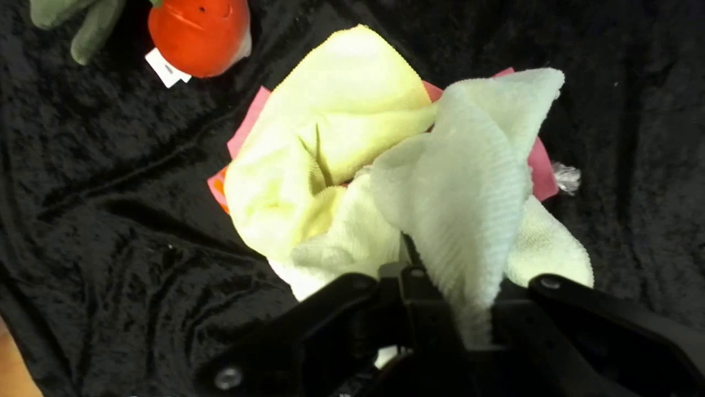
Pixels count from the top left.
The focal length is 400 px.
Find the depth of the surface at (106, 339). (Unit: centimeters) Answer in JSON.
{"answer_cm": 48.0}
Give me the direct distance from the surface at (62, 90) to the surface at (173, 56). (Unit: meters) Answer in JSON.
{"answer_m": 0.177}
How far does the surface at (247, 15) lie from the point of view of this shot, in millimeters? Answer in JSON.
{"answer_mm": 320}
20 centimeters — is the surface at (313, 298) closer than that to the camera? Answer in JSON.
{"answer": true}
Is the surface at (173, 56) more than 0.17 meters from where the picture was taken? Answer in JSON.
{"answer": true}
